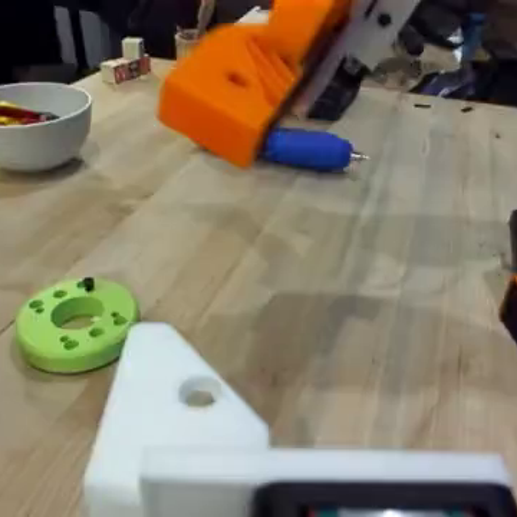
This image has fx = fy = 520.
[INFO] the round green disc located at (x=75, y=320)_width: 3.3 inches
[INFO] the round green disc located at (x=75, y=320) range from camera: 16.1 inches
